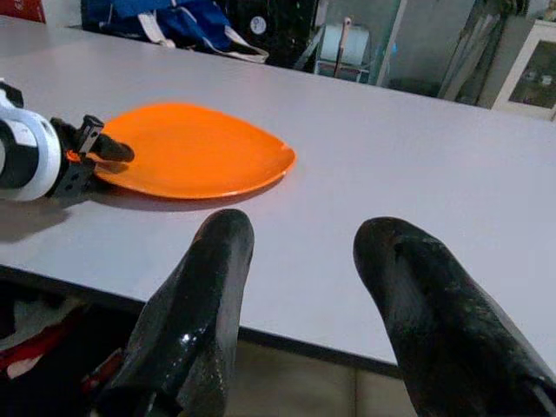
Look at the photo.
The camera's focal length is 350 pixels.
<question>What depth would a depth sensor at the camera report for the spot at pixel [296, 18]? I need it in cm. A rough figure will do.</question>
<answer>Its depth is about 121 cm.</answer>
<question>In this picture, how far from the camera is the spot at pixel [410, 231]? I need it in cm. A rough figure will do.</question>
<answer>That's 8 cm.</answer>
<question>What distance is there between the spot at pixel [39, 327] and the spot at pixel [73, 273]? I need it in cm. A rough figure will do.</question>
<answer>61 cm</answer>
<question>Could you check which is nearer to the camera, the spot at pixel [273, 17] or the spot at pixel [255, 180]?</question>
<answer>The spot at pixel [255, 180] is nearer the lens.</answer>
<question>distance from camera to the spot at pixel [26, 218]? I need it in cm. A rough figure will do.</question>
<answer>Roughly 28 cm from the viewpoint.</answer>
